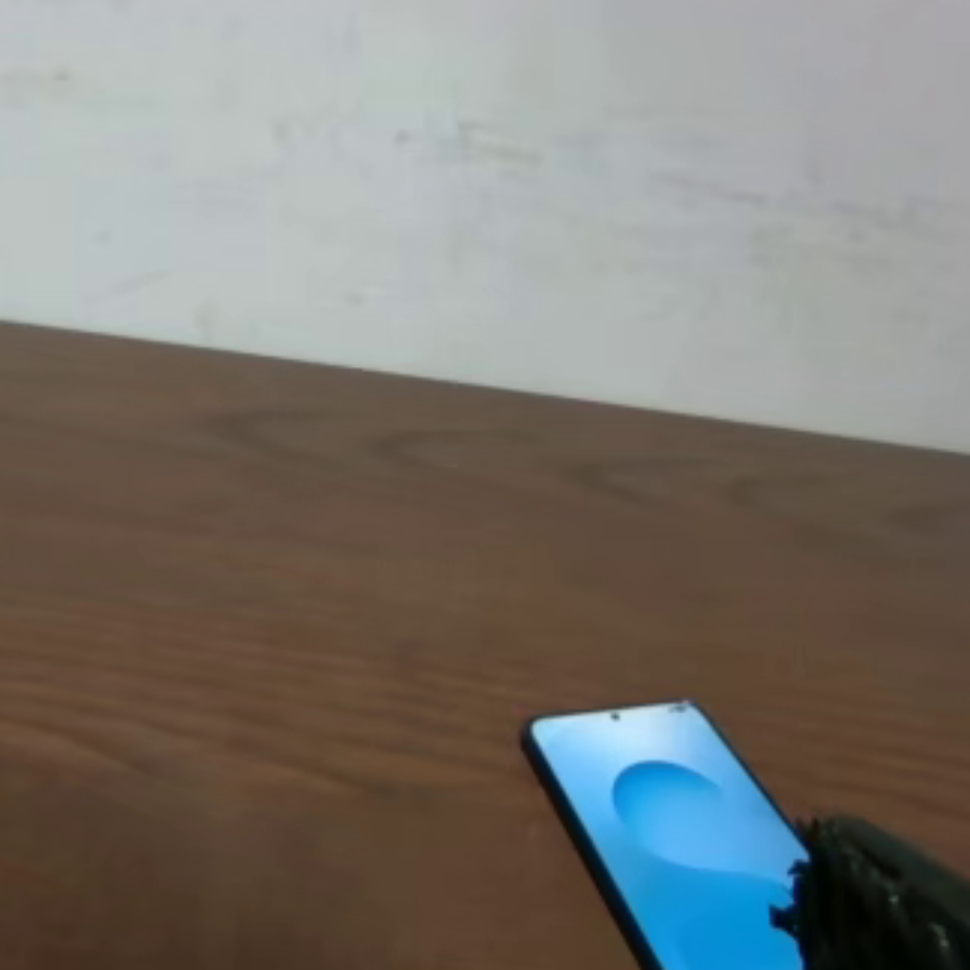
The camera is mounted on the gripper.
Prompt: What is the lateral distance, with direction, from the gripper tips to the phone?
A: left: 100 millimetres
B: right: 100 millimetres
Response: B: right: 100 millimetres

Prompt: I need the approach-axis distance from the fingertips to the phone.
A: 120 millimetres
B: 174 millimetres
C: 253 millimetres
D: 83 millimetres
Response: B: 174 millimetres

